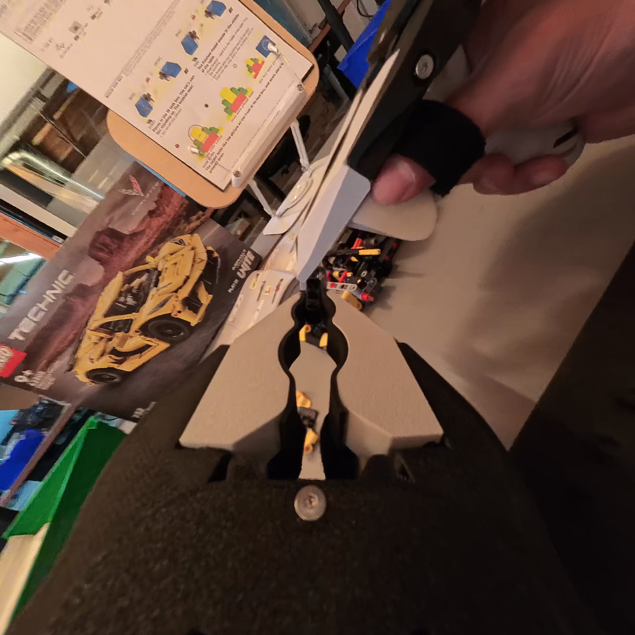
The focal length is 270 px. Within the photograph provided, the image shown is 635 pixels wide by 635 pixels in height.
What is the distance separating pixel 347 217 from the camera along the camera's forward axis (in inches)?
4.88

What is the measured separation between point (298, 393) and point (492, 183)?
210mm

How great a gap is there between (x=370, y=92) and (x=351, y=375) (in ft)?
0.384

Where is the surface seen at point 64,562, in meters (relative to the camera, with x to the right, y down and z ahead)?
(-0.043, 0.042, 0.046)

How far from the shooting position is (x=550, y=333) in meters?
0.142

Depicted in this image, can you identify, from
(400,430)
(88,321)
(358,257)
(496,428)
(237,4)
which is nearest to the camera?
(400,430)

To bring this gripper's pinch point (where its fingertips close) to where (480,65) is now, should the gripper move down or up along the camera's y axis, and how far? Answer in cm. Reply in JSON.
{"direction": "up", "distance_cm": 8.4}

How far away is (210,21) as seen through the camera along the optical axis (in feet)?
1.485

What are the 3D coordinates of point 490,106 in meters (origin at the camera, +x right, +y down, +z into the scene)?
(0.066, -0.081, 0.102)

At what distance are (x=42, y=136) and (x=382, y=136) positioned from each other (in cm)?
549.7

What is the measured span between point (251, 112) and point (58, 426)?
2104 millimetres

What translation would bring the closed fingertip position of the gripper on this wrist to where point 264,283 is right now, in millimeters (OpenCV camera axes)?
(-88, -41, 289)

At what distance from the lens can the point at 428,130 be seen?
104 mm

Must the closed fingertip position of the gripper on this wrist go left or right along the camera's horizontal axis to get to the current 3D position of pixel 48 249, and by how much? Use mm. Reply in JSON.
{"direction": "left", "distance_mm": 1991}

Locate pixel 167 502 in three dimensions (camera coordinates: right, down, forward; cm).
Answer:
(-3.0, 3.7, 5.3)

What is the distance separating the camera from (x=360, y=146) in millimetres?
103

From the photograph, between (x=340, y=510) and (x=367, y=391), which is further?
(x=367, y=391)

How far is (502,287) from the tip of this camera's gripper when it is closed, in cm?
12.2

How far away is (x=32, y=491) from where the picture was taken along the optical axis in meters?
2.173

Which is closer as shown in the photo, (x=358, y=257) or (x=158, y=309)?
(x=358, y=257)

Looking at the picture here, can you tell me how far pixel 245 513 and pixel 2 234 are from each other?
286.9 centimetres

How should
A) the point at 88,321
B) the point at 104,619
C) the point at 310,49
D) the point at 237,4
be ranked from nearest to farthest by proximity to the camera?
the point at 104,619 → the point at 88,321 → the point at 237,4 → the point at 310,49

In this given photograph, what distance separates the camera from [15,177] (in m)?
3.141

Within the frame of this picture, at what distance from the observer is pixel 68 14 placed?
1.408 feet

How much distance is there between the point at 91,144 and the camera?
12.926 ft

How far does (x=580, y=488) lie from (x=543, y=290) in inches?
4.12

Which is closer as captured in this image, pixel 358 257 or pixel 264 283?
pixel 358 257
